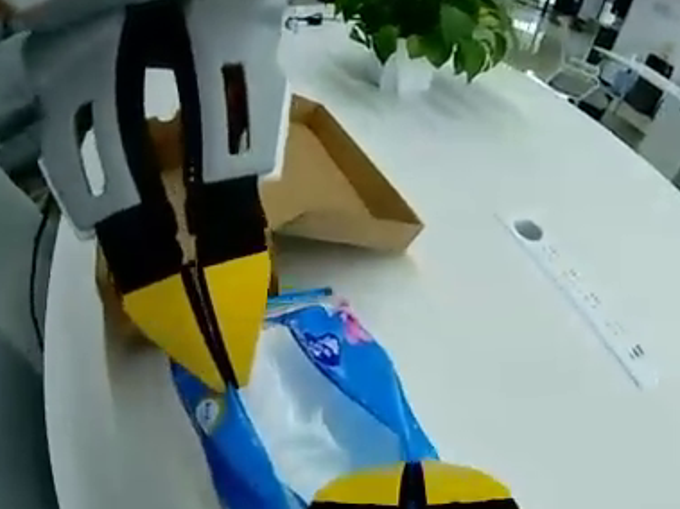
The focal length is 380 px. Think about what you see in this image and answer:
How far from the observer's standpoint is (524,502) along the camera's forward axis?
0.225 metres

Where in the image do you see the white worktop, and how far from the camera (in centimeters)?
[555,393], 29.2 centimeters

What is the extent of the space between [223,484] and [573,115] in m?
1.035

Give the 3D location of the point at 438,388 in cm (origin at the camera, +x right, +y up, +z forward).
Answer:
(8.2, -11.4, 30.0)

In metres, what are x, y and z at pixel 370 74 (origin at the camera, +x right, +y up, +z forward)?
(0.054, 0.418, 0.805)

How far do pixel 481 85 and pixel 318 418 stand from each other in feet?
3.060

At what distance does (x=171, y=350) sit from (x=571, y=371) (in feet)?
1.161

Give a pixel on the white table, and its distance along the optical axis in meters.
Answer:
(555, 357), 0.319 meters

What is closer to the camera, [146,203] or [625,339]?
[146,203]

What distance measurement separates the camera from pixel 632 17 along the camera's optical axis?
10.454ft

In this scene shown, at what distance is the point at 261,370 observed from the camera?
5.39 inches

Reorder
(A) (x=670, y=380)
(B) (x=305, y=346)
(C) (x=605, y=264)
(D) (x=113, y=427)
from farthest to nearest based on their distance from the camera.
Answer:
(C) (x=605, y=264), (A) (x=670, y=380), (D) (x=113, y=427), (B) (x=305, y=346)

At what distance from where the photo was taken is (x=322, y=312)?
154mm

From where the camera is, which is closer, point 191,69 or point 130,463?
point 191,69

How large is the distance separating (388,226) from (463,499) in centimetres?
29.1

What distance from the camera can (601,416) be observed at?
0.271 meters

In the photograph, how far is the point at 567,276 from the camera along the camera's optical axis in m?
0.396

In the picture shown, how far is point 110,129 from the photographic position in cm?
8.7

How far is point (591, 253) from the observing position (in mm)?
429
